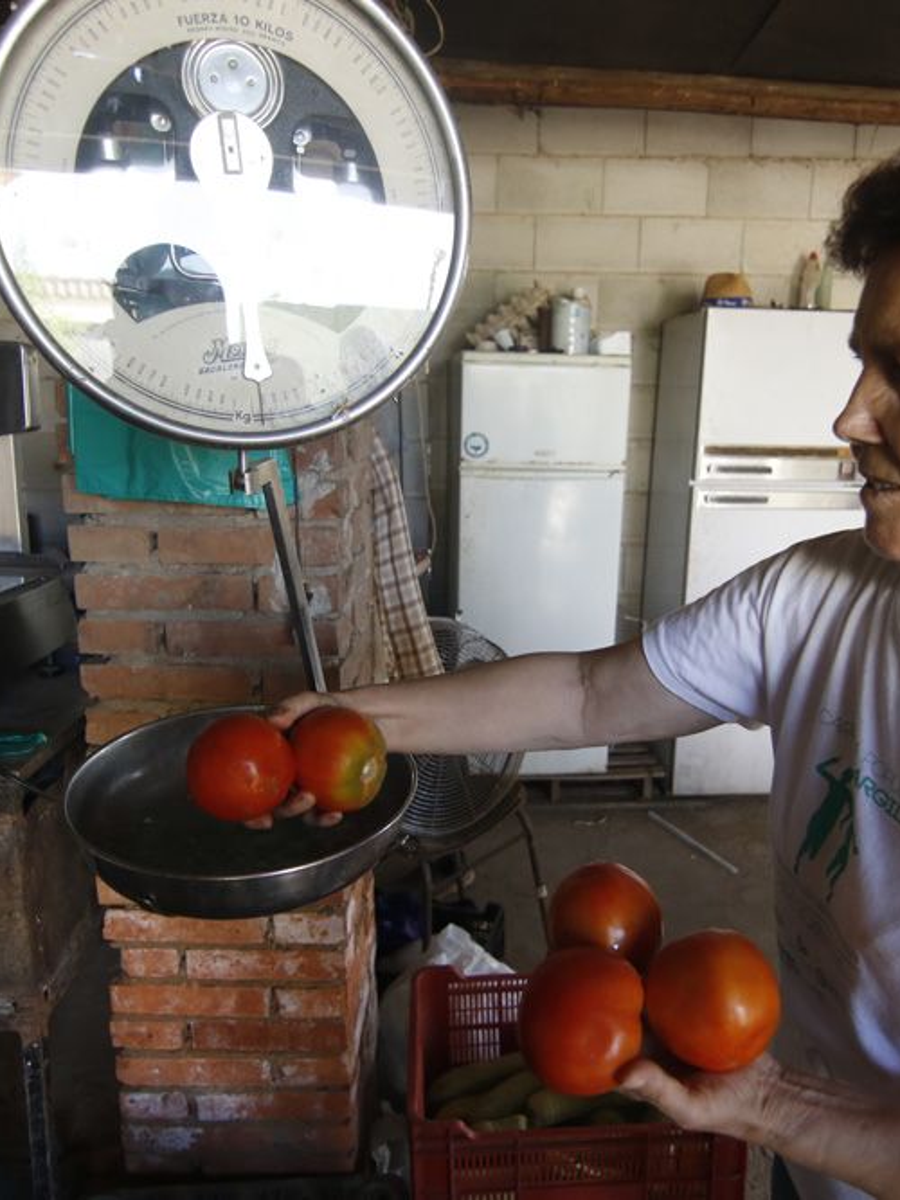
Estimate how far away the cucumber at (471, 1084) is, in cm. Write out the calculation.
Edge pixels: (427, 1095), (522, 1058)
Actual size ≈ 13.0 cm
Size in the image = sqrt((522 - 427)^2 + (1095 - 1058)^2) = 102 px
Focal length ≈ 900 px
Depth = focal length * actual size / size in the image = 900 * 13.0 / 102 = 114.7 cm
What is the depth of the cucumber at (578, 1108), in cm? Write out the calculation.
Edge pixels: (526, 1108), (631, 1108)
Actual size ≈ 12.6 cm
Size in the image = 631 - 526 = 105 px
Depth = focal length * actual size / size in the image = 900 * 12.6 / 105 = 108.0 cm
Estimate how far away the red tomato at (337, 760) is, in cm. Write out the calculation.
Edge pixels: (337, 706), (337, 814)
Actual size ≈ 9.4 cm
Size in the image = 814 - 706 = 108 px
Depth = focal length * actual size / size in the image = 900 * 9.4 / 108 = 78.3 cm
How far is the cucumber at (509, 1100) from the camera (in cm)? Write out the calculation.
Edge pixels: (471, 1123), (538, 1081)
Actual size ≈ 9.5 cm
Size in the image = sqrt((538 - 471)^2 + (1123 - 1081)^2) = 79 px
Depth = focal length * actual size / size in the image = 900 * 9.5 / 79 = 108.2 cm
